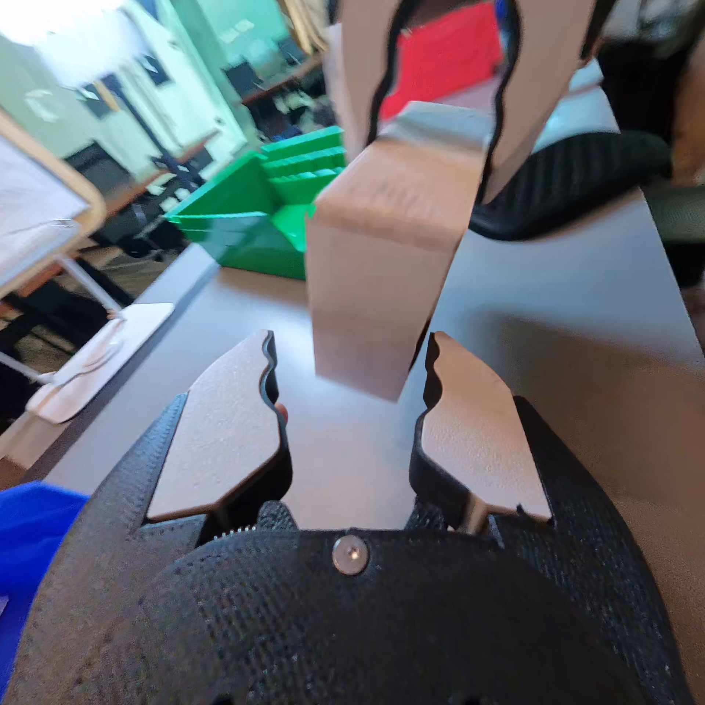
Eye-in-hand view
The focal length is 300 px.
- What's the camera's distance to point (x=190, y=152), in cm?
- 176.7 cm.
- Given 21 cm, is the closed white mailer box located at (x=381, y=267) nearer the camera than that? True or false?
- True.
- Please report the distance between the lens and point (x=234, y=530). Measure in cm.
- 6.6 cm.
